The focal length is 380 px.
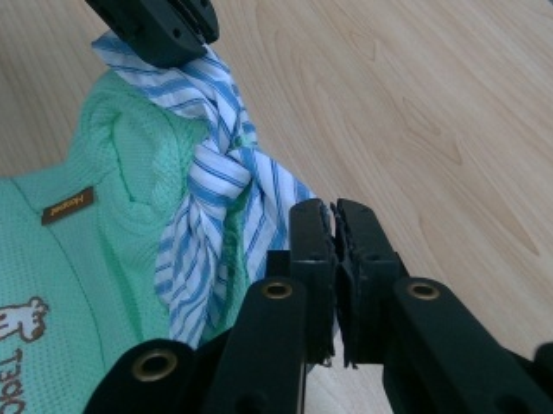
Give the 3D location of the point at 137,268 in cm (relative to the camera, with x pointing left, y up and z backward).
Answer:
(6.9, -3.1, -19.1)

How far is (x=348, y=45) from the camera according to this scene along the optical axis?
0.902 ft

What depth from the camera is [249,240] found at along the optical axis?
10.0cm

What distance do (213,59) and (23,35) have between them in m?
0.205

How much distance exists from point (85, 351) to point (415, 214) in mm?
189

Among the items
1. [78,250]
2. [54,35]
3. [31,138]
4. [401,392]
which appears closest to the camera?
[401,392]

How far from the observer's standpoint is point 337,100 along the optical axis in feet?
0.832

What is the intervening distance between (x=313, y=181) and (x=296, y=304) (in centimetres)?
16.7

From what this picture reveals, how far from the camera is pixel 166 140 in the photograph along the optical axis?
147 mm

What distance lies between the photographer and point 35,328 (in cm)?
18.4

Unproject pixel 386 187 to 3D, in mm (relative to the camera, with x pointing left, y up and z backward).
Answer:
(-68, 12, -229)

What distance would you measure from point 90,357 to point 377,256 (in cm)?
16.2

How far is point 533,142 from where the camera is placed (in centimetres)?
25.0

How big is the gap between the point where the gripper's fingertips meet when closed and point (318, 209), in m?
0.022

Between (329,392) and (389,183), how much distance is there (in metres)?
0.124

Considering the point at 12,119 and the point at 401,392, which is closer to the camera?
the point at 401,392

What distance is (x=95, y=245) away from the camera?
0.659 feet

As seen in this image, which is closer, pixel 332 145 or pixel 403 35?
pixel 332 145

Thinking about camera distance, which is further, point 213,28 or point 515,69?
point 515,69

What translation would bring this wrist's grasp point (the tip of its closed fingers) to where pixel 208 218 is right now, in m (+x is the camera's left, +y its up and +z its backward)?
(0.034, 0.003, 0.007)

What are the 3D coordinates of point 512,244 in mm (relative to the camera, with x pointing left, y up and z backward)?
(-142, -22, -218)

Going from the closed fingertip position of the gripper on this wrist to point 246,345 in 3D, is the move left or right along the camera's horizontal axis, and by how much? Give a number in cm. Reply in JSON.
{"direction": "left", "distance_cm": 1.9}

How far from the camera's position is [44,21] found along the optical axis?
268mm

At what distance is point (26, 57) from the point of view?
25.4 centimetres

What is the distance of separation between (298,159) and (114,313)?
13.1 cm

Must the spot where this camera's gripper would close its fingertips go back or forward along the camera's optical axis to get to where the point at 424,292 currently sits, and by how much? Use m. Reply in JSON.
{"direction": "back", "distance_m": 0.043}

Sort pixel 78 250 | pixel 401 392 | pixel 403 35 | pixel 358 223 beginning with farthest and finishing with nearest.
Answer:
pixel 403 35, pixel 78 250, pixel 358 223, pixel 401 392
